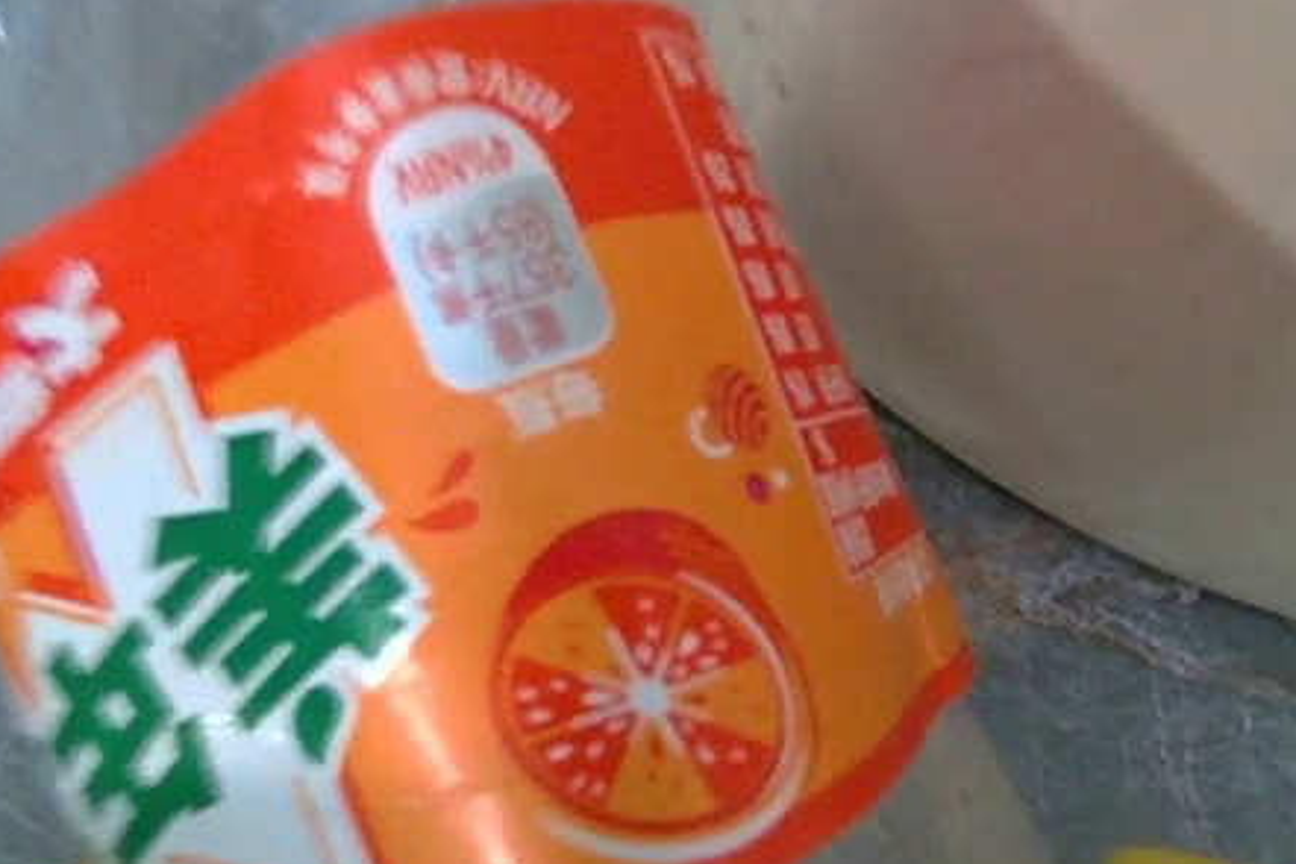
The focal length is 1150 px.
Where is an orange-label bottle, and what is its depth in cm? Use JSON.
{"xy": [418, 498], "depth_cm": 5.2}
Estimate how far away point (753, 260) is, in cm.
6.3
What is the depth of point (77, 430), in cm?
5.6
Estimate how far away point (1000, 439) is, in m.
0.106
